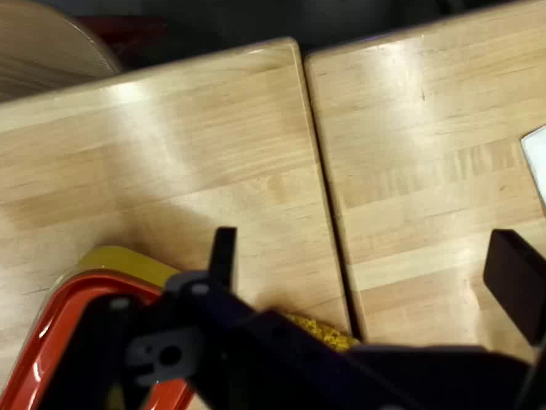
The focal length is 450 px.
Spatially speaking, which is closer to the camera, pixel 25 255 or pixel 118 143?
pixel 118 143

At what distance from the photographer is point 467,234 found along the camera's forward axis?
0.394 m

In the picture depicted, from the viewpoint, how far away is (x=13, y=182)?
1.143 ft

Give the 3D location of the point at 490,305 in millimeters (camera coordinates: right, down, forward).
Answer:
(204, 94, 421)

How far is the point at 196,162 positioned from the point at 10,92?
457 mm

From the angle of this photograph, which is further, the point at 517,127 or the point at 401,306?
the point at 401,306

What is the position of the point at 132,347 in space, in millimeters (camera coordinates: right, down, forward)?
(-30, 31, 99)

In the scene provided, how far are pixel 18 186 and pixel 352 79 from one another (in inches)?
10.54

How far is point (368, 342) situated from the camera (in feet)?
1.387

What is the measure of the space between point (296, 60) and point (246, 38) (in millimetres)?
853

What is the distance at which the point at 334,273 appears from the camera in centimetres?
39.5

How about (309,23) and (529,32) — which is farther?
(309,23)

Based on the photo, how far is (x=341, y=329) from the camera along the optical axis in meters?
0.415

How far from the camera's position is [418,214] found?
0.383 m

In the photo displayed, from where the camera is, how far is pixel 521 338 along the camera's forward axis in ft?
1.430

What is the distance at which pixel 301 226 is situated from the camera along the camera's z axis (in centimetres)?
37.7

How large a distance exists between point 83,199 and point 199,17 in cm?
87.6
